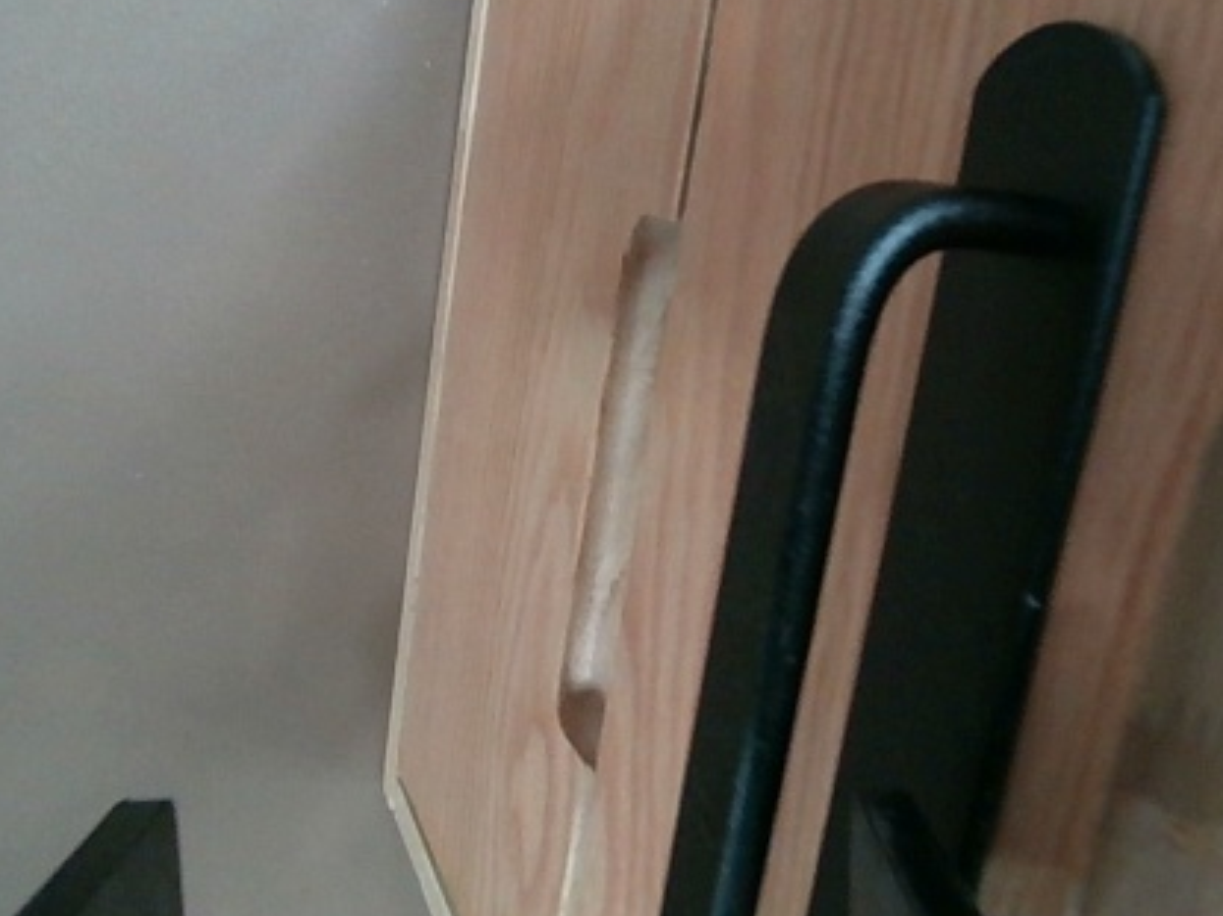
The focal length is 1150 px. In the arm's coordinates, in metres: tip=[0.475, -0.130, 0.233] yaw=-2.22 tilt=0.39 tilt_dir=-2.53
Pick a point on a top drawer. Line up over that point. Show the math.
Top drawer: pixel (1027, 260)
Going straight down, the gripper lands at: (293, 386)
Error right in the image ~ 0.056 m
Error up in the image ~ 0.074 m
Image right, in the arm's axes = (cos(yaw), sin(yaw)) = (cos(-2.22), sin(-2.22)) = (-0.605, -0.797)
Image up, in the arm's axes = (-sin(yaw), cos(yaw)) = (0.797, -0.605)
Move = error right * image right + error up * image up = 0.056 * (-0.605, -0.797) + 0.074 * (0.797, -0.605) = (0.025, -0.089) m
New position = tip + move = (0.475, -0.130) + (0.025, -0.089) = (0.500, -0.219) m
Distance to move = sqrt(0.025**2 + (-0.089)**2) = 0.092 m
Lined up before the move (within 0.02 m)? 0.092 >= 0.02, so no
